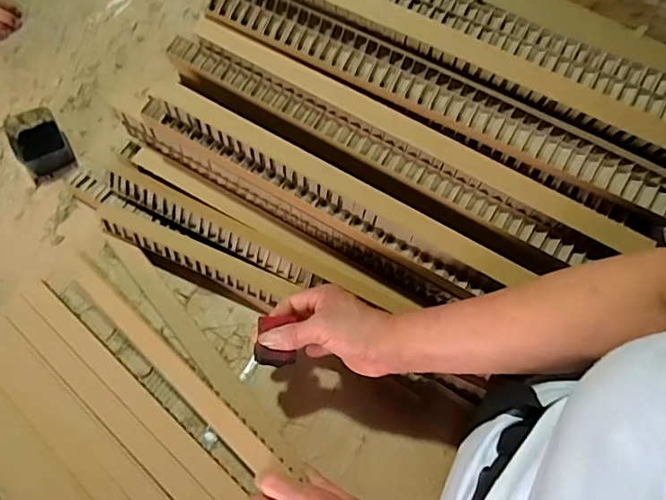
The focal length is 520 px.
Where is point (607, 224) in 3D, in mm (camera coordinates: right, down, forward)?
(247, -23, 474)

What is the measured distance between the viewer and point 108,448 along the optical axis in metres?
0.515

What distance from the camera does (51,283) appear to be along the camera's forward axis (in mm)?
579

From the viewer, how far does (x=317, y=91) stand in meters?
0.515

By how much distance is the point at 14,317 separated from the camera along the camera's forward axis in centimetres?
55.9

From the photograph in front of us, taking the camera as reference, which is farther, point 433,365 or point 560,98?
point 560,98

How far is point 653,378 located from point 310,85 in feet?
1.293

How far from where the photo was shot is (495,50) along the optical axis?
49.9 centimetres

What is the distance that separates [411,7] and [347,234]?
233 mm

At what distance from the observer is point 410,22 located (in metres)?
0.503

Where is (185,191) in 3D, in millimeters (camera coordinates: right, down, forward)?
(-171, -67, 599)

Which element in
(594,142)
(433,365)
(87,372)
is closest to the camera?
(433,365)

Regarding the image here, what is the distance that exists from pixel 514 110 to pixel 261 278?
305 millimetres

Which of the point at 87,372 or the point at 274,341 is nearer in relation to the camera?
the point at 274,341

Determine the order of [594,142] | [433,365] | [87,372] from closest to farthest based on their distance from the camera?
1. [433,365]
2. [594,142]
3. [87,372]

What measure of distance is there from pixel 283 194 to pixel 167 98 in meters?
0.155

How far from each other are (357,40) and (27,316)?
46.0cm

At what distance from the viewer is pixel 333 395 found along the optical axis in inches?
22.42

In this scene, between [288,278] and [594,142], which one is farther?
[288,278]

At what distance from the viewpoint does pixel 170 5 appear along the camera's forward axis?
0.775 meters

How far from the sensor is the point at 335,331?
0.452 meters

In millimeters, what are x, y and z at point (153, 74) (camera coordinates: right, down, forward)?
(-252, -246, 724)

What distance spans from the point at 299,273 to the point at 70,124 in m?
0.388
